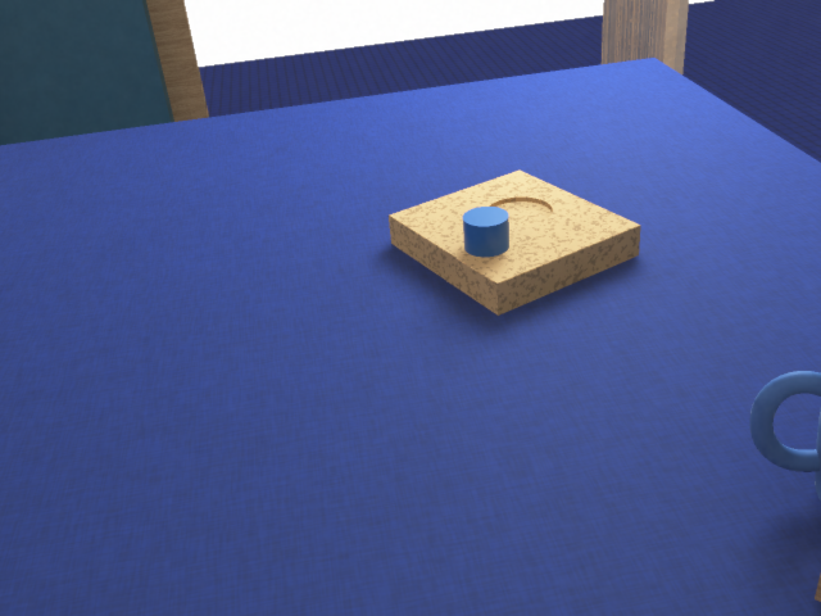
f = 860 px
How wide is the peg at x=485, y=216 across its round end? 3 cm
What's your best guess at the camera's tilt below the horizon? 31 deg
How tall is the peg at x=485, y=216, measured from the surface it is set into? 2 cm
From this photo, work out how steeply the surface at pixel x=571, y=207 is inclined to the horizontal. 0 deg
